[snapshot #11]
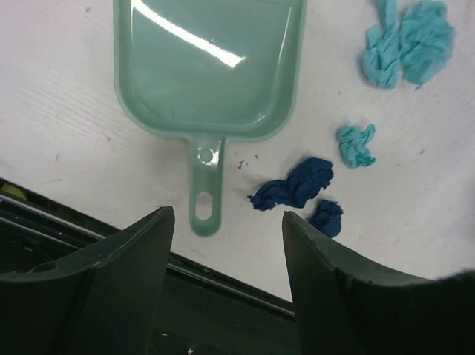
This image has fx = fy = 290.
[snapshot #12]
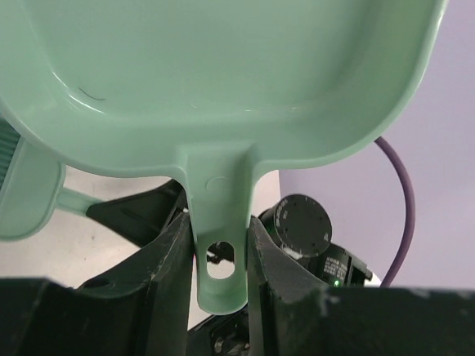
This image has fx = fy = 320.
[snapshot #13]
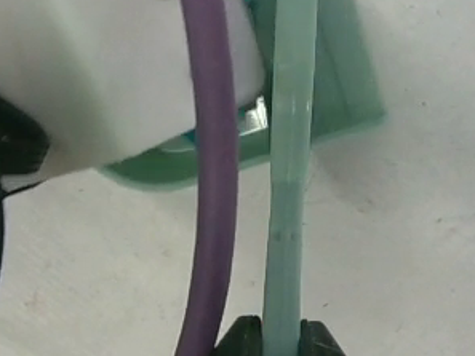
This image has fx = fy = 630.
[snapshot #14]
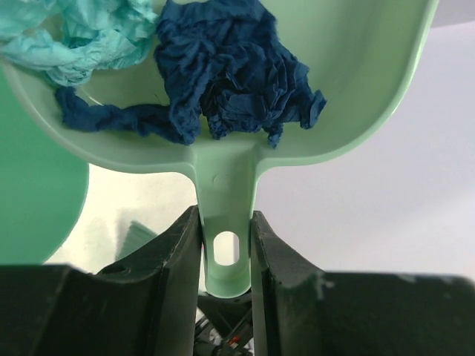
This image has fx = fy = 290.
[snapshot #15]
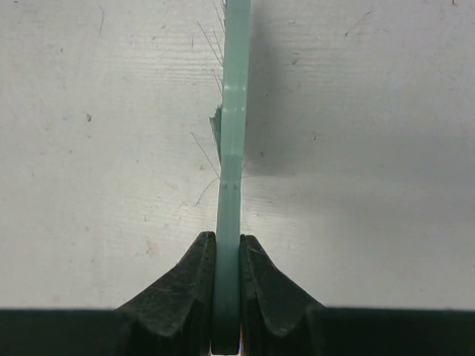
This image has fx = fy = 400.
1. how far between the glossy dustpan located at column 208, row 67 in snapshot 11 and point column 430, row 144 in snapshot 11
25 cm.
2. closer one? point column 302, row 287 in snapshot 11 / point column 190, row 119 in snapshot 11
Point column 302, row 287 in snapshot 11.
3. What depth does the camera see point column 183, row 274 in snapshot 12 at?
11 cm.
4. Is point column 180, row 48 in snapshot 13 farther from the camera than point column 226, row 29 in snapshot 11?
No.
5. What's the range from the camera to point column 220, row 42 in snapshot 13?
13 cm.
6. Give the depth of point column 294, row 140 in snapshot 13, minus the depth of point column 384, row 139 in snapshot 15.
-13 cm.
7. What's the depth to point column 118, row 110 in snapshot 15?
29 cm.
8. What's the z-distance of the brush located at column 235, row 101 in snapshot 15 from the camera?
15 cm.
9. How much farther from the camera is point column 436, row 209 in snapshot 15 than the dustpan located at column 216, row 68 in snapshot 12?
14 cm.
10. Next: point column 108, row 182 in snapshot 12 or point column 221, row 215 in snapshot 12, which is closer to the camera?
Point column 221, row 215 in snapshot 12.
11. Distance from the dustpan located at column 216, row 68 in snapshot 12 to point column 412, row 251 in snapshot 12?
81 cm.
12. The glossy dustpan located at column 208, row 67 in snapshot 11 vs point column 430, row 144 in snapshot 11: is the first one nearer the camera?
Yes.
